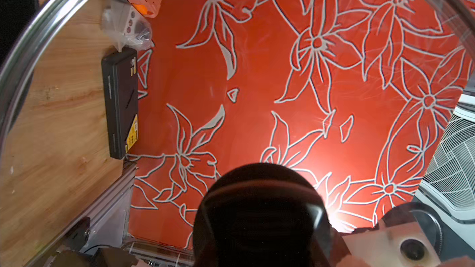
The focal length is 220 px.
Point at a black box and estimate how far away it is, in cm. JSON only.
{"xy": [119, 64], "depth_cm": 45.7}
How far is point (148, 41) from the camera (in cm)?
50.9
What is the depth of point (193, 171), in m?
0.74
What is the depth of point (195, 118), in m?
0.70
